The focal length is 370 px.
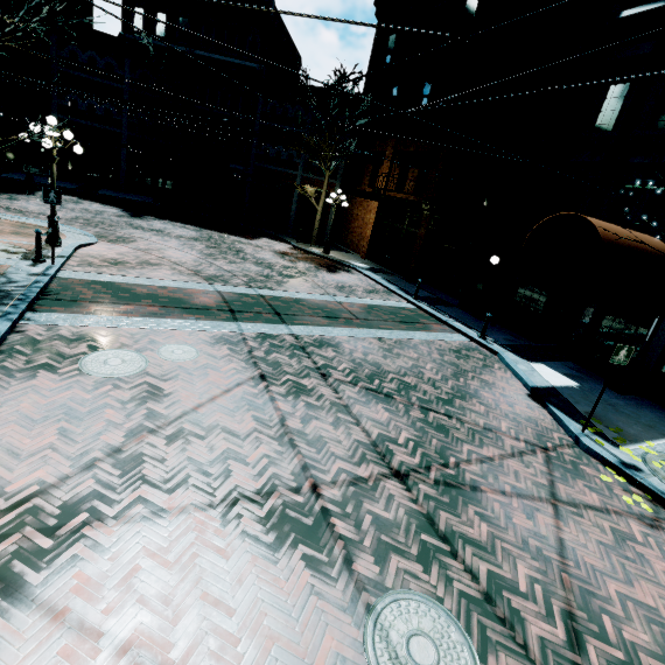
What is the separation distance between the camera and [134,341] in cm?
749

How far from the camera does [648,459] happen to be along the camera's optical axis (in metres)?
7.18

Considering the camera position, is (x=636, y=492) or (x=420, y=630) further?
(x=636, y=492)

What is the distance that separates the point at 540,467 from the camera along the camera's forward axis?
645 cm

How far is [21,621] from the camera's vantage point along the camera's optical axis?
303 centimetres

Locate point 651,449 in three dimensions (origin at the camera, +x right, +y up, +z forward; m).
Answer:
(6.53, -2.39, 7.62)

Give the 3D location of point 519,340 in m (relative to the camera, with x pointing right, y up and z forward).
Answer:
(6.74, -0.26, 13.32)

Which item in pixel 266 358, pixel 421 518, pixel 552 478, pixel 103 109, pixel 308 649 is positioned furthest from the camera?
pixel 103 109

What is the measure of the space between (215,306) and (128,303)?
206 cm

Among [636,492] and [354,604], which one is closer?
[354,604]

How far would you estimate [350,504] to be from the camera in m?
4.79

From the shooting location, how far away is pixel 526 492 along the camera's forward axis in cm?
574

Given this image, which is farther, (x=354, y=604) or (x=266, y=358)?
(x=266, y=358)

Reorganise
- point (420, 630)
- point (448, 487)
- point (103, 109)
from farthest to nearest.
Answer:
1. point (103, 109)
2. point (448, 487)
3. point (420, 630)

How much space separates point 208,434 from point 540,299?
40.6ft

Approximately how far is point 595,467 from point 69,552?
7935mm

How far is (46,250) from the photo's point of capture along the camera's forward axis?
1112cm

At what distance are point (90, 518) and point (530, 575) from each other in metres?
4.84

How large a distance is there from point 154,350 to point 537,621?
7.01 metres

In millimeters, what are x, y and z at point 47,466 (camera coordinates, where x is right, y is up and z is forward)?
(-3238, -1509, 4372)

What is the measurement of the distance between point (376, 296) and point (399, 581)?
12.0 meters

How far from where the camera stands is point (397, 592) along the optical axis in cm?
386

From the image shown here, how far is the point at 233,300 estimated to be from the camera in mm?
11011
